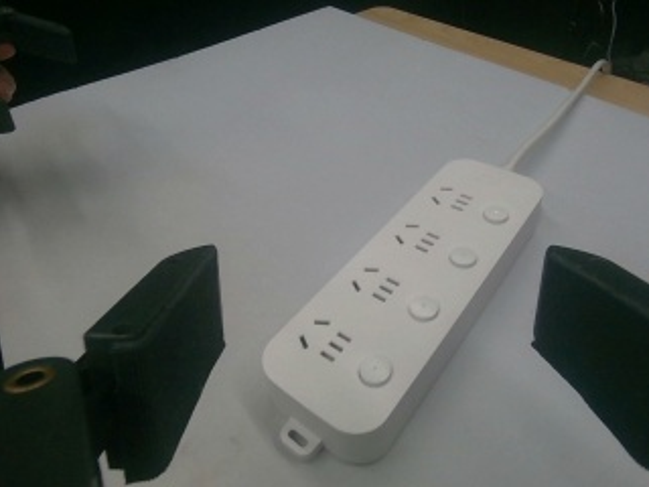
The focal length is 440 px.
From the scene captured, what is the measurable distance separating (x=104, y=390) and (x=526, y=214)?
0.814 ft

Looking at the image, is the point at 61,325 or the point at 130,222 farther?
the point at 130,222

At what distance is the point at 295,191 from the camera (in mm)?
344

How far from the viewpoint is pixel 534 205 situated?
262 mm

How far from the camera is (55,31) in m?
0.32

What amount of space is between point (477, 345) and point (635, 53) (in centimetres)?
210.2

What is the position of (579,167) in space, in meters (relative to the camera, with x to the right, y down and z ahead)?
(0.194, -0.058, 0.332)

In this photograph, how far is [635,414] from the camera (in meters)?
0.07

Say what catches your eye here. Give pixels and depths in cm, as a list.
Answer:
- strip [408, 305]: 21.8 cm

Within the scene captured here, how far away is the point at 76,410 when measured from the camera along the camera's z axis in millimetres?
54

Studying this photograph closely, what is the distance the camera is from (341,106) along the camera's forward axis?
0.43 m

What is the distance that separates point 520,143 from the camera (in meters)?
0.36

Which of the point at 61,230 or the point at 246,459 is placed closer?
the point at 246,459

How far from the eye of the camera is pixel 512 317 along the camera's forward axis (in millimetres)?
244

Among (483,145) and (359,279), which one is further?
(483,145)

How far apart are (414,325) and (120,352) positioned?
6.48 inches

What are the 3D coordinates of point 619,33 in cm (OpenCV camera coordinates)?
(119.7, -85.1, 175.8)

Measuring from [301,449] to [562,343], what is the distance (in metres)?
0.14
